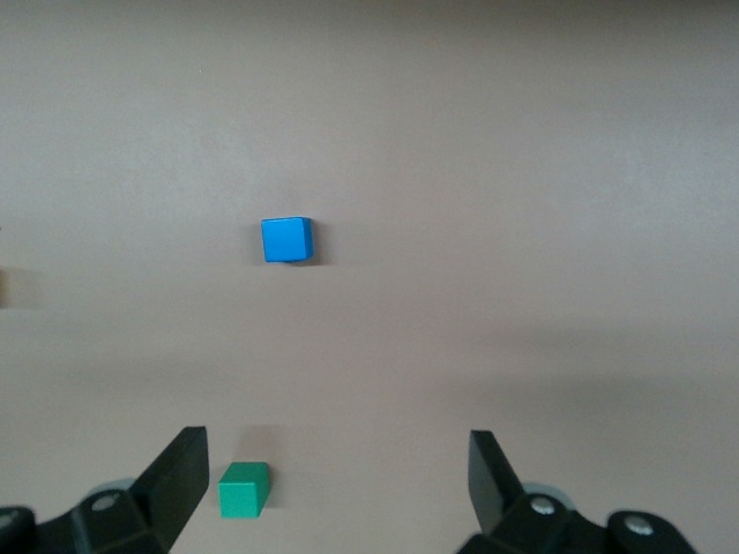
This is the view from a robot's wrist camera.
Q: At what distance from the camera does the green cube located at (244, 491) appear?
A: Around 56.2 centimetres
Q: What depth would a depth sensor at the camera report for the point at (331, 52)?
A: Around 53.8 centimetres
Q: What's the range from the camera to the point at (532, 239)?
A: Around 55.3 centimetres
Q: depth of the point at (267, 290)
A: Around 57.6 centimetres
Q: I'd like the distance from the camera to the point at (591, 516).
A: Around 59.2 centimetres
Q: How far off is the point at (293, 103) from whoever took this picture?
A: Around 54.7 centimetres
